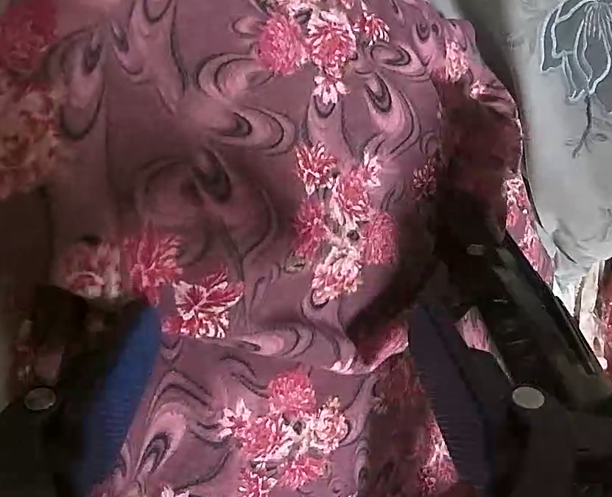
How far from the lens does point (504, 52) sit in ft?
1.00

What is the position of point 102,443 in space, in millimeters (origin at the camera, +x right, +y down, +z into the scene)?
(-37, 38, 74)

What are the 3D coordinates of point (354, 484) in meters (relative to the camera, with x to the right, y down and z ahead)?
(0.024, 0.112, 0.195)

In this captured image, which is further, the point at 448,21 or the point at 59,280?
the point at 448,21

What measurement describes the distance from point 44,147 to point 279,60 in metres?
0.09

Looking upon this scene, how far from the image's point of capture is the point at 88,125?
10.0cm

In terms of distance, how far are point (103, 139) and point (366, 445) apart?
172 millimetres

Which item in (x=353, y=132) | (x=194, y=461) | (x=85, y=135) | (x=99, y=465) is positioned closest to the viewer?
(x=99, y=465)

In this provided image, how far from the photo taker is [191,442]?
0.431ft

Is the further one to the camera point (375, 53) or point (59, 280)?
point (375, 53)

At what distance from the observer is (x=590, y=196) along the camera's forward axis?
1.387 ft

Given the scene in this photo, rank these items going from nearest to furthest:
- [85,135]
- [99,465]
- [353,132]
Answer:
[99,465], [85,135], [353,132]

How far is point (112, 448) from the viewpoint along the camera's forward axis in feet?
0.25

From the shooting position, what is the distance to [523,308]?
150mm

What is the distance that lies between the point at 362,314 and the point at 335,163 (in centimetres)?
6.2

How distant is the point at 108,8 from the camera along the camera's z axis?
0.10 meters

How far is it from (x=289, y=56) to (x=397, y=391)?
159 mm

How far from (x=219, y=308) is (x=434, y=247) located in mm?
115

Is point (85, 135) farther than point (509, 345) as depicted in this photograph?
No

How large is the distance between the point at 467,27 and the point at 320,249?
8.70 inches

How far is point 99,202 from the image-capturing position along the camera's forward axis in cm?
10.7

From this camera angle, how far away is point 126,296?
112 mm

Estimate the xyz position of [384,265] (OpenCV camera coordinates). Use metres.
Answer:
(0.032, 0.007, 0.188)
